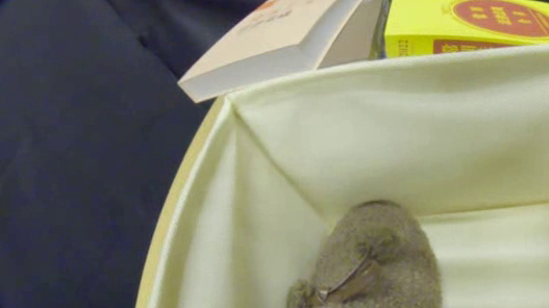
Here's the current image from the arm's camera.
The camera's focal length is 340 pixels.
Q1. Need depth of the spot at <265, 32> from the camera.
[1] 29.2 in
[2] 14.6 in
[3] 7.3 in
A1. [2]

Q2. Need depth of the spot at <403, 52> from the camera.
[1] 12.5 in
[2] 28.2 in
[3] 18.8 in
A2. [1]

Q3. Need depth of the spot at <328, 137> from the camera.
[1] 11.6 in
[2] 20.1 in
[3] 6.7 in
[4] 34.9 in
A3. [3]

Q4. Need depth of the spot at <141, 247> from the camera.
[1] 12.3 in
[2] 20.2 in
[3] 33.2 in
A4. [3]

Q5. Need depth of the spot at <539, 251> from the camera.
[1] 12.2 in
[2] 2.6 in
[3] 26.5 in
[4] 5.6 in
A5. [4]

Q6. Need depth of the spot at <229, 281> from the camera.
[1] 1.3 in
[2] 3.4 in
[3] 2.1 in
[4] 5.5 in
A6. [4]

